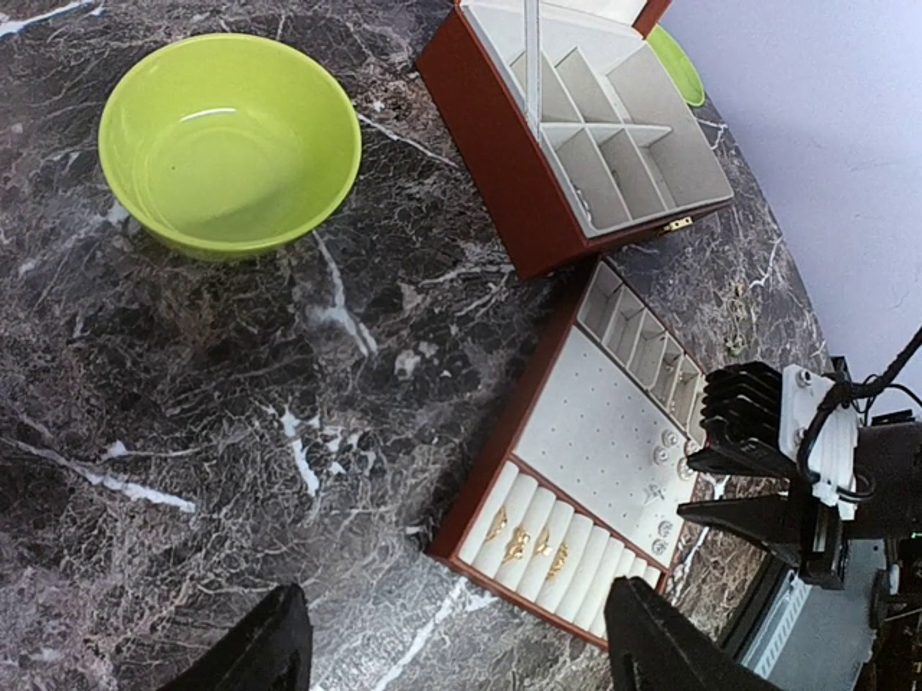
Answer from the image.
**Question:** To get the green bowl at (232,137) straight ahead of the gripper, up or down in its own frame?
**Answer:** up

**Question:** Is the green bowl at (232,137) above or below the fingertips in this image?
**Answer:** above

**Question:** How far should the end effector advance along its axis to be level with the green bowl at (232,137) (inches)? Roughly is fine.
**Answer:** around 7 in

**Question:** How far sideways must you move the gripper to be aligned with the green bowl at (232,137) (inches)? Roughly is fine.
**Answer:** 4 in to the left

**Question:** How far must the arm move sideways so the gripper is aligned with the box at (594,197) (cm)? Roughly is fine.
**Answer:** 10 cm to the right

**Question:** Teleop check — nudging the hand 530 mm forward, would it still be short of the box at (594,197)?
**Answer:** no

